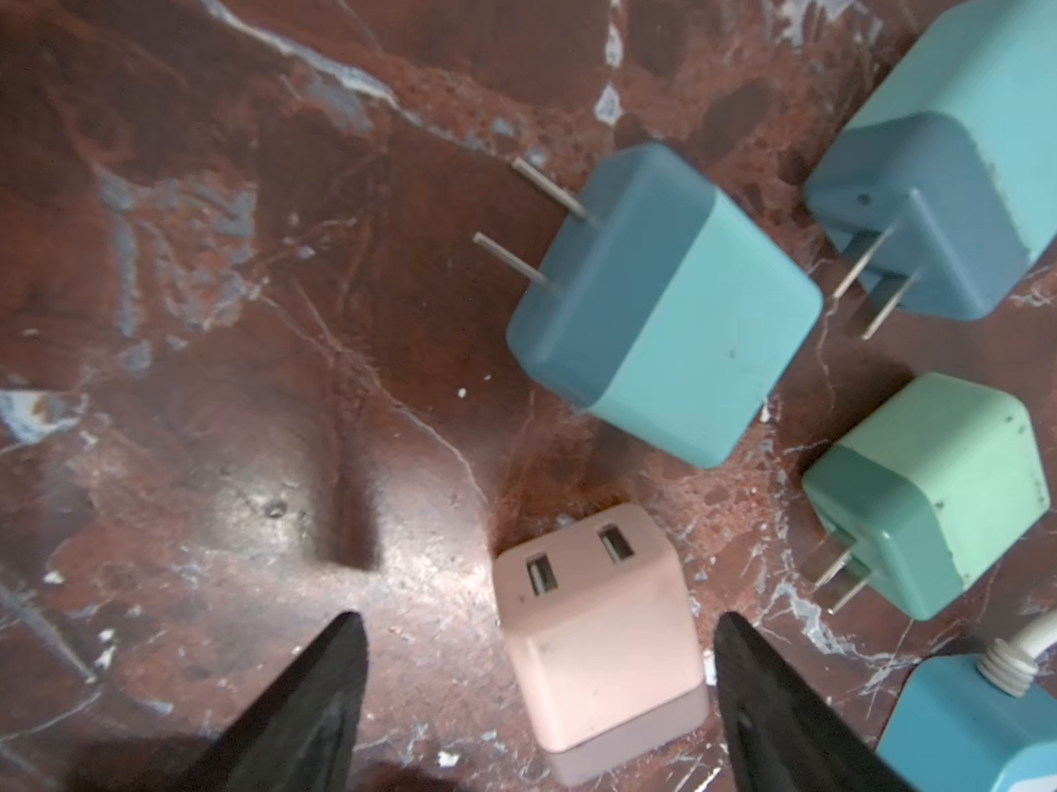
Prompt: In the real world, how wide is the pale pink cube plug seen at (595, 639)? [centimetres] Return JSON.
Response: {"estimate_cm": 4.0}

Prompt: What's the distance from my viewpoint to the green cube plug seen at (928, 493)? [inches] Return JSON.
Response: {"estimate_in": 4.2}

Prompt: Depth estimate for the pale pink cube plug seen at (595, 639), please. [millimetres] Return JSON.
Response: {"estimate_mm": 96}

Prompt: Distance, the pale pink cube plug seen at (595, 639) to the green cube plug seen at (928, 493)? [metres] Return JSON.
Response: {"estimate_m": 0.082}

